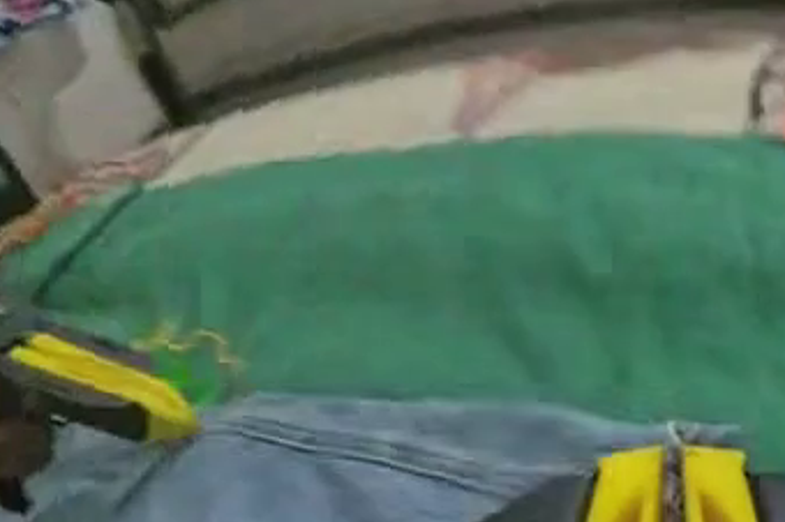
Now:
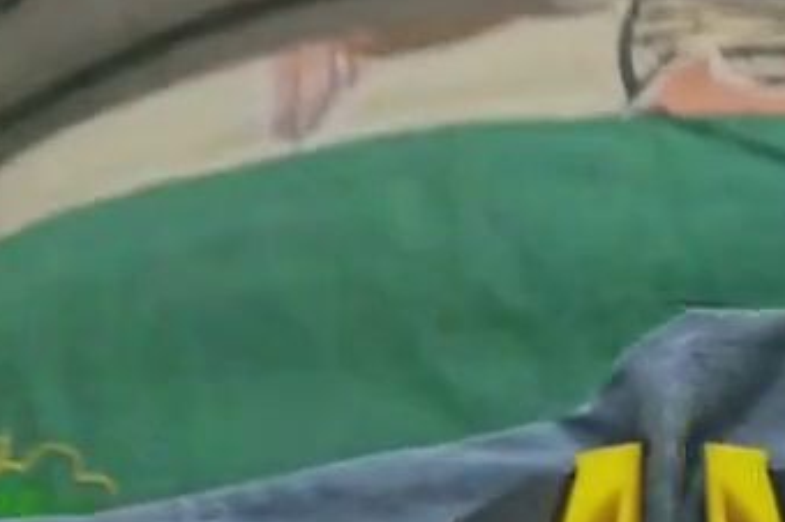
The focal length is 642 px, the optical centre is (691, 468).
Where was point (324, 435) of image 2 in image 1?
[415, 356]
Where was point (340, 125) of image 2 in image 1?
[502, 124]
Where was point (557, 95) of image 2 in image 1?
[687, 115]
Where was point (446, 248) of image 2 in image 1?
[554, 226]
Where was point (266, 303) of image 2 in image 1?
[402, 251]
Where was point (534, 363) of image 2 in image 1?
[597, 324]
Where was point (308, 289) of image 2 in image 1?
[437, 245]
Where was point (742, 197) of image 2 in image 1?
out of view
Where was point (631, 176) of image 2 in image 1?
[725, 185]
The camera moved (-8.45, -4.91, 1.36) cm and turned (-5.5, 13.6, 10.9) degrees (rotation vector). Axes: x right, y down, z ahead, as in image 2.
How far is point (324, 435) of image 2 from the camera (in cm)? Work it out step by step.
Match in image 1: (415, 356)
Lens distortion: too large to triangulate
Estimated depth ≈ 34.2 cm
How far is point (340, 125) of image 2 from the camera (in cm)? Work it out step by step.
Match in image 1: (502, 124)
Lens distortion: too large to triangulate
Estimated depth ≈ 50.4 cm
